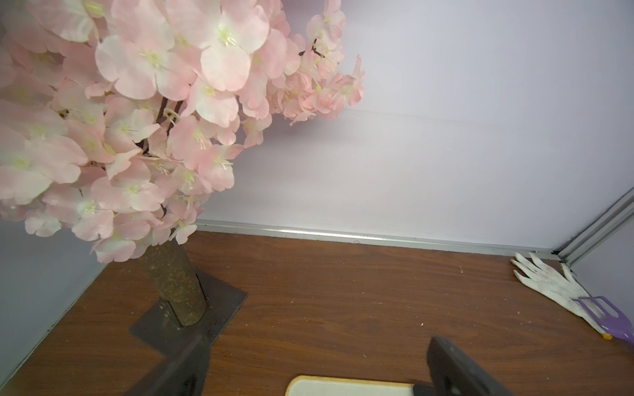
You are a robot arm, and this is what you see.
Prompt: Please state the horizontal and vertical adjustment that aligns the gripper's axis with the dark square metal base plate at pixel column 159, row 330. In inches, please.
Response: It's 10.3 in left and 9.8 in down.

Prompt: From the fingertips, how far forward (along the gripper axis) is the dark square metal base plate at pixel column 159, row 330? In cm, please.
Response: It's 18.2 cm.

